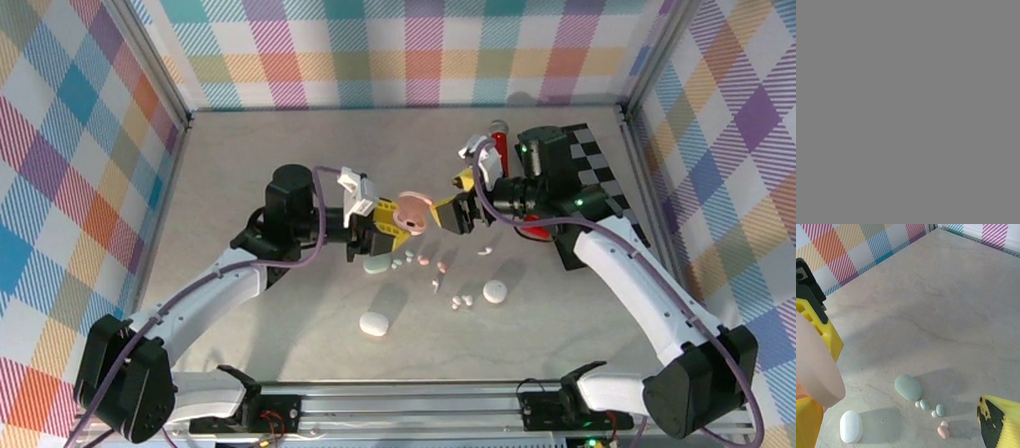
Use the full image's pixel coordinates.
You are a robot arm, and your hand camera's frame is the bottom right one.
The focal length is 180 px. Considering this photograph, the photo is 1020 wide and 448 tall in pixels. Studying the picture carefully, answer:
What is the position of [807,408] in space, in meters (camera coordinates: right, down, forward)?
(-0.044, 0.032, 0.077)

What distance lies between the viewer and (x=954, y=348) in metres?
0.42

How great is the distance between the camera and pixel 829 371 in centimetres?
8.9

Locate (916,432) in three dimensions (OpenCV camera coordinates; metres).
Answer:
(0.016, 0.176, 0.334)

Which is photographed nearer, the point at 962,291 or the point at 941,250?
the point at 962,291

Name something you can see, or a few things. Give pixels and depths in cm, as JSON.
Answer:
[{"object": "closed pale green case", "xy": [907, 387], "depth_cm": 36.0}]

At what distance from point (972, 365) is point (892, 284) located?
0.37 m

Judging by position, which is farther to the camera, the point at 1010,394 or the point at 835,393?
the point at 1010,394

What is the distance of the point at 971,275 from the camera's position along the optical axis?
1.772ft

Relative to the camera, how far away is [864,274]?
68.7 cm

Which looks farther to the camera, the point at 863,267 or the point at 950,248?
the point at 863,267

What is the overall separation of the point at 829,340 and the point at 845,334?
41.5 cm

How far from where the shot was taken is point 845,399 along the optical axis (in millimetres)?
406

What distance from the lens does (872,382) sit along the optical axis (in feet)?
1.36

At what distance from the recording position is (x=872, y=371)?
431 millimetres

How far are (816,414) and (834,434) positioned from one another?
0.34 meters

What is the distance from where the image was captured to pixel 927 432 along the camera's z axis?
0.33 metres

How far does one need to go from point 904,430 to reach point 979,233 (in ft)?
2.10
